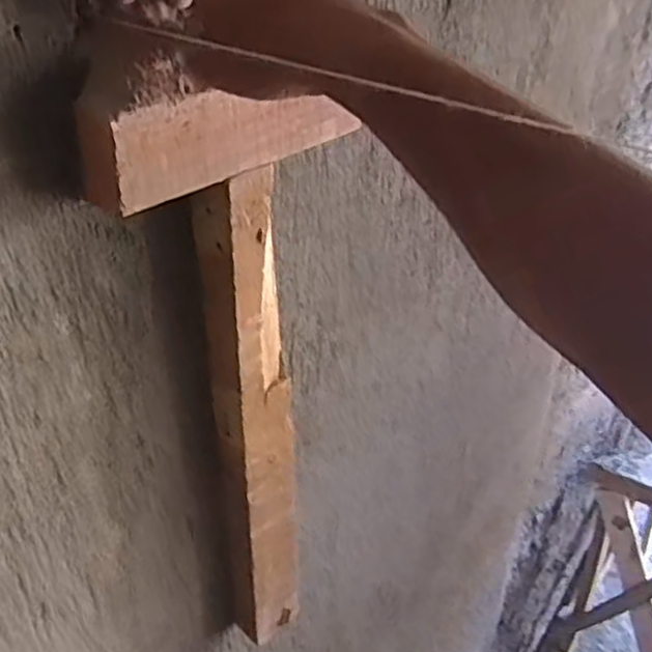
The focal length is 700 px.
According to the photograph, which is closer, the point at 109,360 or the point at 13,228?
the point at 13,228

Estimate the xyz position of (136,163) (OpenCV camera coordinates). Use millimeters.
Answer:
(-104, -89, 383)

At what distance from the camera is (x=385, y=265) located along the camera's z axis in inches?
28.02

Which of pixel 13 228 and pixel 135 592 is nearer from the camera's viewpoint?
pixel 13 228

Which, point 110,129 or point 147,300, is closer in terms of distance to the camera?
point 110,129

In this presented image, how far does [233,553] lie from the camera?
0.675 meters

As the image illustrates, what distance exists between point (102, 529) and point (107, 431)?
0.290 feet

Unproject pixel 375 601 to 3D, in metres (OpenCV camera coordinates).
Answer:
(0.074, 0.409, 1.034)

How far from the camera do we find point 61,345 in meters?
0.431

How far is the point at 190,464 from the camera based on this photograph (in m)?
0.580

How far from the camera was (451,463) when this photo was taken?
109.9 cm

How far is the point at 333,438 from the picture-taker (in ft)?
2.512

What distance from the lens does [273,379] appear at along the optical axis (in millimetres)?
559

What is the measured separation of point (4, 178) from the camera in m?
0.366

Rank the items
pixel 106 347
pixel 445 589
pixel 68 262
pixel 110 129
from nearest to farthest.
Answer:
pixel 110 129 → pixel 68 262 → pixel 106 347 → pixel 445 589

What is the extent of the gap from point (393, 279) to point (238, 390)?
26.1cm

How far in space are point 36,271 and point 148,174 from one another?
86mm

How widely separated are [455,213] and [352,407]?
456mm

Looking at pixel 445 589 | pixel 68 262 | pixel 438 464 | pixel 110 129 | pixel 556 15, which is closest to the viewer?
pixel 110 129

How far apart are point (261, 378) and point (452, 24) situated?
0.378m

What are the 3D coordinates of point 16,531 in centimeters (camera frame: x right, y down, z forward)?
(-20.5, 13.6, 45.7)

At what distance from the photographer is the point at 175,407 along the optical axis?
537mm

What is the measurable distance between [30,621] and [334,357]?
1.157 ft
